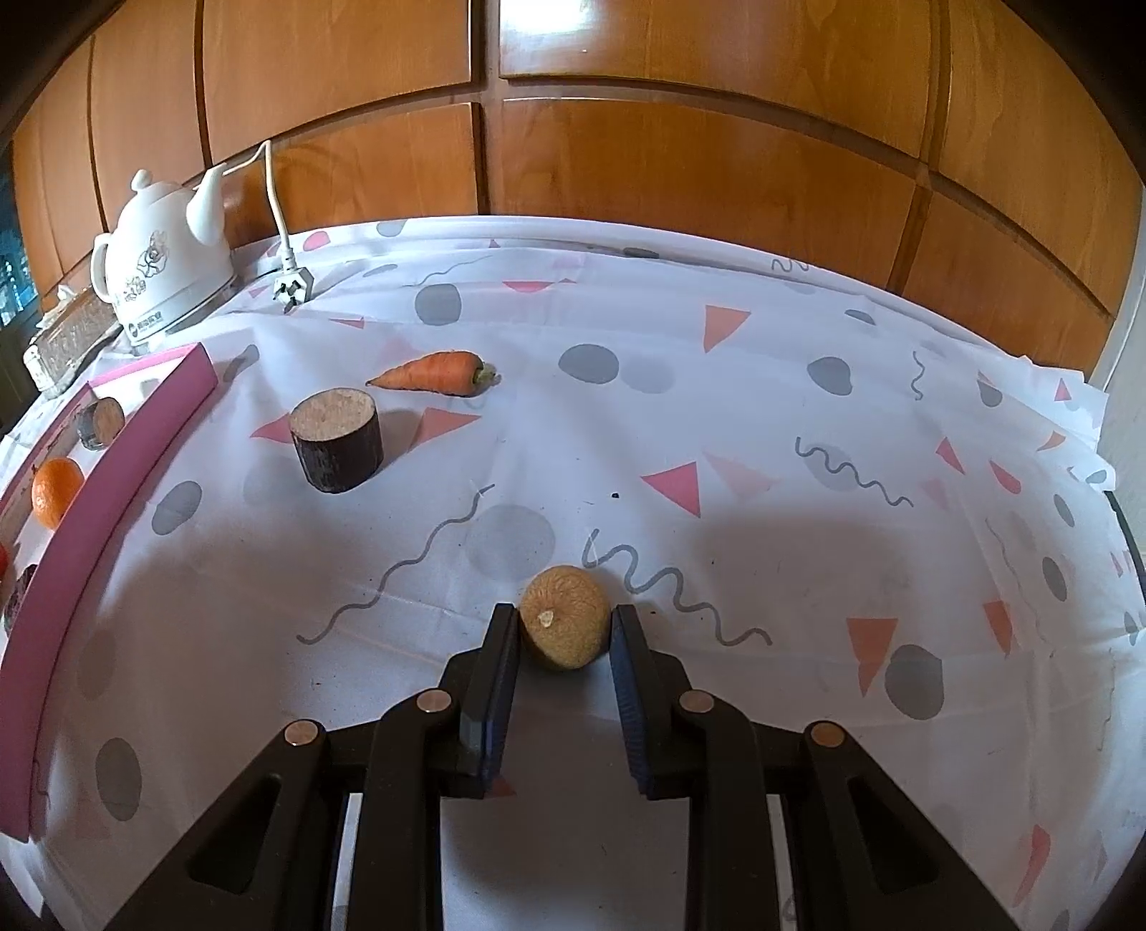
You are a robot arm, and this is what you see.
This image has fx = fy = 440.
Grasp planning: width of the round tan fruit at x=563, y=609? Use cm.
2.4 centimeters.
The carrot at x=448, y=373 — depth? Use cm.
18.9 centimeters.
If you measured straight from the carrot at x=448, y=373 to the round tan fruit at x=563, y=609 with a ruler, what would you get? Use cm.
12.5 centimeters.
